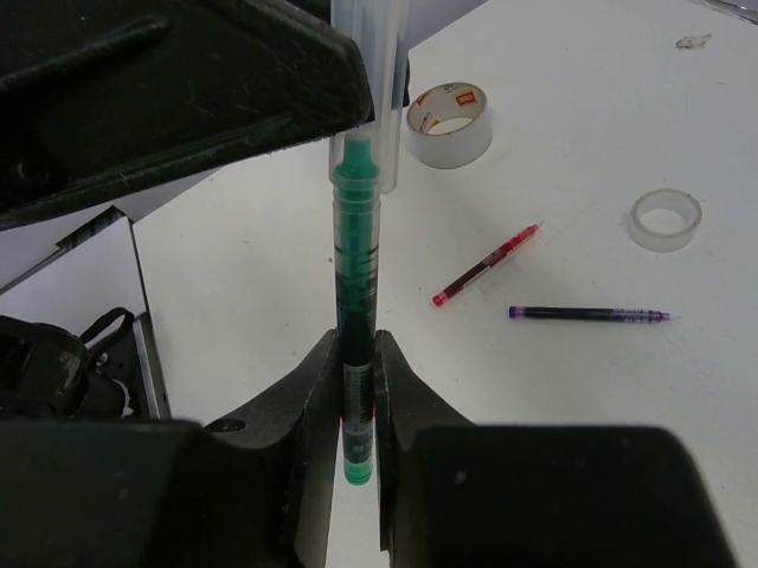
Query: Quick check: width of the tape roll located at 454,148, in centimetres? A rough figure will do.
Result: 8
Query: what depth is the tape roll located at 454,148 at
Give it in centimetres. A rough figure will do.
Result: 47
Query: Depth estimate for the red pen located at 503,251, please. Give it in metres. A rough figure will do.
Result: 0.41
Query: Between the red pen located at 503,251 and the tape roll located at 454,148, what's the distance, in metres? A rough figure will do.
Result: 0.13
